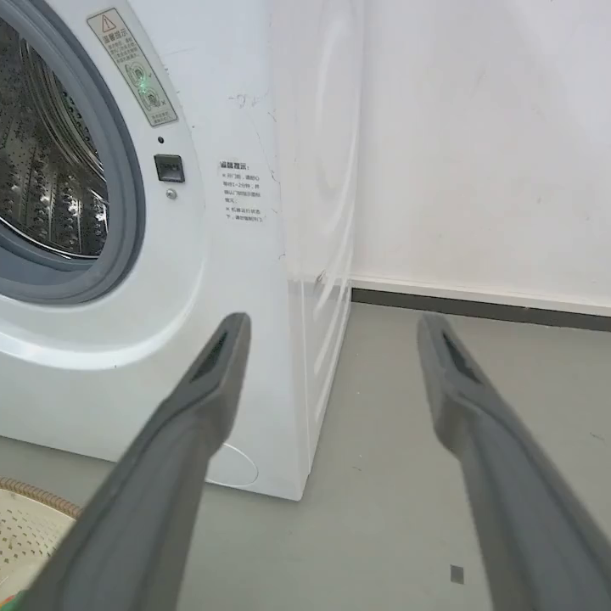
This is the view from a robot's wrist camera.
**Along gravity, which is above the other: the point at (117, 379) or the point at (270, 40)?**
It's the point at (270, 40).

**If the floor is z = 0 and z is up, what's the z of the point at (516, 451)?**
Its height is 0.534 metres.

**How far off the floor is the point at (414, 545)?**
Its height is 0.000 metres.

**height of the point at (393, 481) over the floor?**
Its height is 0.000 metres.

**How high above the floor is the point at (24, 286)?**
Its height is 0.336 metres.

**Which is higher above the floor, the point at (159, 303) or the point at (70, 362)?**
The point at (159, 303) is higher.

